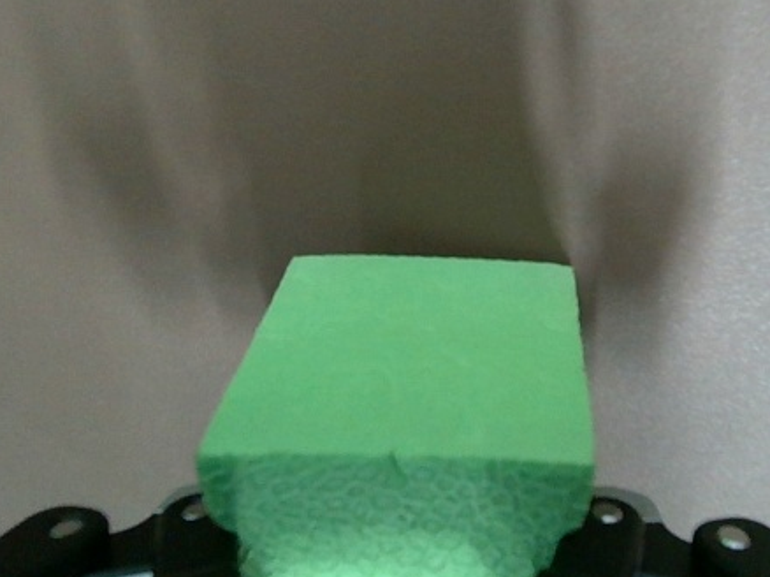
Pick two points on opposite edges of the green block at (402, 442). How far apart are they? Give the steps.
Physical span ≈ 5.8 cm
Edges: (203, 442), (591, 442)
Span in pixels = 591 - 203 = 388 px
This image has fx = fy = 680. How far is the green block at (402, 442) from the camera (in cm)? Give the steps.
Depth = focal length * physical span / span in pixels = 680 * 5.8 / 388 = 10.2 cm
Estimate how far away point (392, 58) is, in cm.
13.9
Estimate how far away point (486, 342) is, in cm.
12.1
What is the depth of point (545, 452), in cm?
9.9
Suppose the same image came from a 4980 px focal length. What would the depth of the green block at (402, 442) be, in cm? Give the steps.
Depth = focal length * physical span / span in pixels = 4980 * 5.8 / 388 = 74.4 cm
